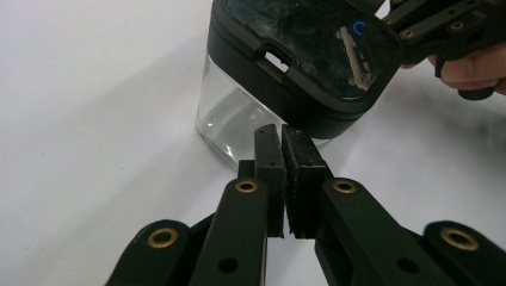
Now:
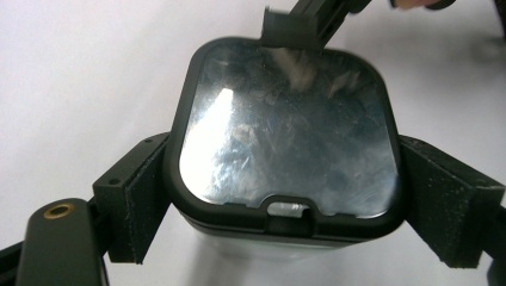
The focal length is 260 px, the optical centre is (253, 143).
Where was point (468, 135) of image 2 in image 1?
[458, 164]
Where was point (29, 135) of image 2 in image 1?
[91, 17]
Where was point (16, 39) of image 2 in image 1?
out of view
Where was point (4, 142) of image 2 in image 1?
[69, 14]
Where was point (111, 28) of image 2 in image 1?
out of view
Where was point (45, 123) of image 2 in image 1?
[107, 14]
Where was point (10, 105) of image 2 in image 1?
out of view
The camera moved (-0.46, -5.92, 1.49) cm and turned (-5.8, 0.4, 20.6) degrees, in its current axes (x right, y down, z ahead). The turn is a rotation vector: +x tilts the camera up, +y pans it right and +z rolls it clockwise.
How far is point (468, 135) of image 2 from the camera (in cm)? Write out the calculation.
In image 1: (458, 164)
Lens distortion: small
Corrected for the turn = (458, 164) rotated by (5.8, -0.4, -20.6) degrees = (447, 65)
Parallax in y = 65 - 135 = -70 px
Pixels from centre = 65 - 143 = -78 px
Depth = (focal length * move down - pixels from centre * move ahead) / parallax = (260 * (-5.92) - (-78) * 1.49) / (-70) = (-1539.2 - (-116.22)) / (-70) = -1422.98 / (-70) = 20.3 cm
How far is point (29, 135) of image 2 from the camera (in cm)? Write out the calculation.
In image 1: (91, 17)
Lens distortion: small
Corrected for the turn = (91, 17) rotated by (5.8, -0.4, -20.6) degrees = (41, 53)
Parallax in y = 53 - 135 = -82 px
Pixels from centre = 53 - 143 = -90 px
Depth = (focal length * move down - pixels from centre * move ahead) / parallax = (260 * (-5.92) - (-90) * 1.49) / (-82) = (-1539.2 - (-134.1)) / (-82) = -1405.1 / (-82) = 17.1 cm
